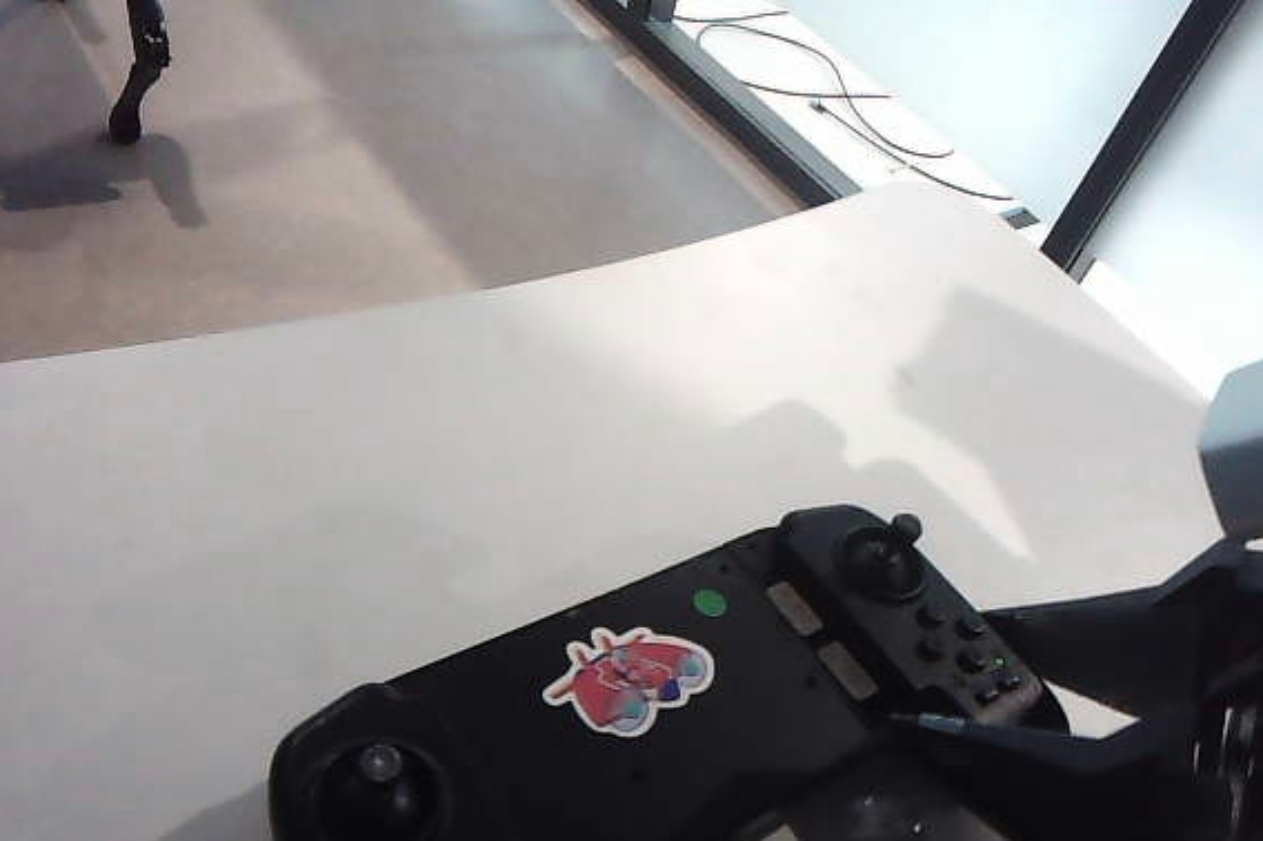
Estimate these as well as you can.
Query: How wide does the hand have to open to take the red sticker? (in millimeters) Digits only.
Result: 38
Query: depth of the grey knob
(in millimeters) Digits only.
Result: 243
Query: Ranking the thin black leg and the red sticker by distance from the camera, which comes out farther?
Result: thin black leg
